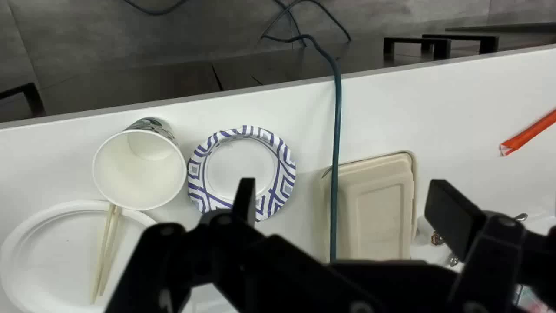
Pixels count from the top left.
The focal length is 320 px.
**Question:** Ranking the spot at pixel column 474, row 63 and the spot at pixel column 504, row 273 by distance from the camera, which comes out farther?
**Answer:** the spot at pixel column 474, row 63

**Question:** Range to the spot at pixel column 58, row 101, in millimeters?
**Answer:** approx. 612 mm

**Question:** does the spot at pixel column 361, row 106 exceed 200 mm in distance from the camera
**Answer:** yes

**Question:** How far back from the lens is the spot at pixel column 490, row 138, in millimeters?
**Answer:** approx. 555 mm

